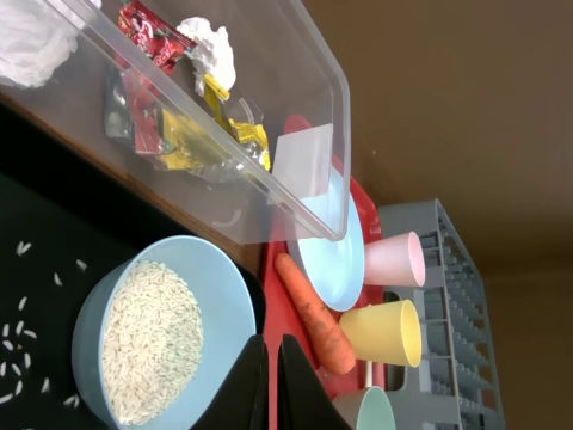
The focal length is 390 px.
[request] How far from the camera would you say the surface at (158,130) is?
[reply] 20.8cm
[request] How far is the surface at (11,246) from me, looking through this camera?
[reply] 19.0cm
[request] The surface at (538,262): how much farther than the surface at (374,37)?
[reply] 51.8cm
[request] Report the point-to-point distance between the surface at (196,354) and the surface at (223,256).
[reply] 7.6cm
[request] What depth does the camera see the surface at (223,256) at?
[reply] 25.2cm
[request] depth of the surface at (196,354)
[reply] 26.9cm
